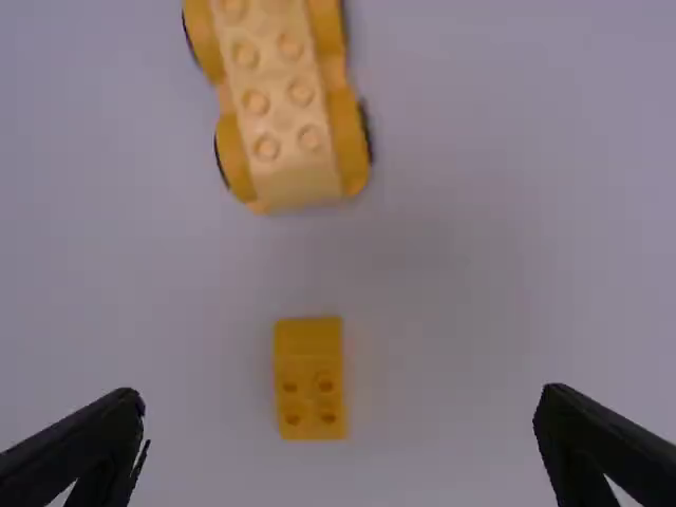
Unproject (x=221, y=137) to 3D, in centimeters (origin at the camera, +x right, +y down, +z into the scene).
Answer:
(-4.1, -4.2, 14.4)

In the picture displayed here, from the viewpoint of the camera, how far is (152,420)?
0.209 metres

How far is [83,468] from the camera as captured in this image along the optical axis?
7.4 centimetres

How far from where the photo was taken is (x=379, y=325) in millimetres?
192

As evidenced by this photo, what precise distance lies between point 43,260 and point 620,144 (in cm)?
25.7

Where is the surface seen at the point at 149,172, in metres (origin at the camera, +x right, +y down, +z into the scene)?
(-0.082, -0.037, 0.177)

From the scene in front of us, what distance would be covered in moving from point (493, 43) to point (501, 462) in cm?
19.6

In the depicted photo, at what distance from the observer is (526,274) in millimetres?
184

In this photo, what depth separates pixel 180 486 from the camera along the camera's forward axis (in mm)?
219

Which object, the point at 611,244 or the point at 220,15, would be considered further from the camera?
the point at 611,244

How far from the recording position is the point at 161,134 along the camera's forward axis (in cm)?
17.3

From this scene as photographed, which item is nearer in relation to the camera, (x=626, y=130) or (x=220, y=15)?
(x=220, y=15)

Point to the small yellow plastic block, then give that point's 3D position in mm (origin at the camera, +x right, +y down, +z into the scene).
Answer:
(308, 364), at (-12, 43, 169)

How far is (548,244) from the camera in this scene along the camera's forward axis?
180 millimetres

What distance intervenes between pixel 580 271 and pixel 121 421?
18.4 cm

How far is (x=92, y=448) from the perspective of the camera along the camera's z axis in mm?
76

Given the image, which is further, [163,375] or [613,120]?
[163,375]

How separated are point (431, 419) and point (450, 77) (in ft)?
0.516
